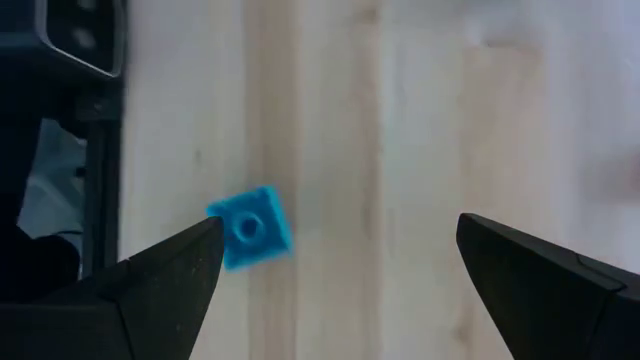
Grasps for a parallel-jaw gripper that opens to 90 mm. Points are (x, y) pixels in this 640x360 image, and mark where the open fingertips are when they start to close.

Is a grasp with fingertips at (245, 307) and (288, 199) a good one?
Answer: No

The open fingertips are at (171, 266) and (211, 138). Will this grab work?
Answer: No

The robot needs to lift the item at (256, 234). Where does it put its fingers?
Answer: [[211, 241], [307, 207]]

